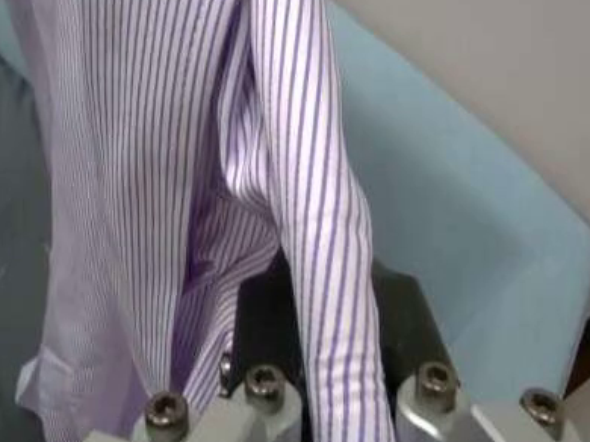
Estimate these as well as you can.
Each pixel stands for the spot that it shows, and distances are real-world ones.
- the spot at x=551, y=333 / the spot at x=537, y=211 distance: 134mm
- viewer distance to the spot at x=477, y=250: 693mm
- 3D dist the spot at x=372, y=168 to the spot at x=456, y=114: 131mm
